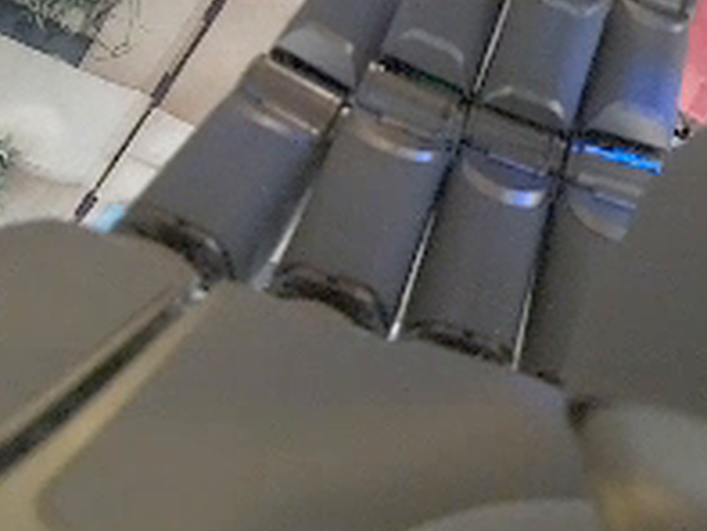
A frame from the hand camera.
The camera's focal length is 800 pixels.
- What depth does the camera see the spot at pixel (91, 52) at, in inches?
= 26.4
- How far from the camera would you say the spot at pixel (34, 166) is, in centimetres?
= 70.7
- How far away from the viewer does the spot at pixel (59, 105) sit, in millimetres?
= 683
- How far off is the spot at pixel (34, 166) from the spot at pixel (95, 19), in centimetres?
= 11.9
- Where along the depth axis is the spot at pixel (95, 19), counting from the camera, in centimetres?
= 65.8
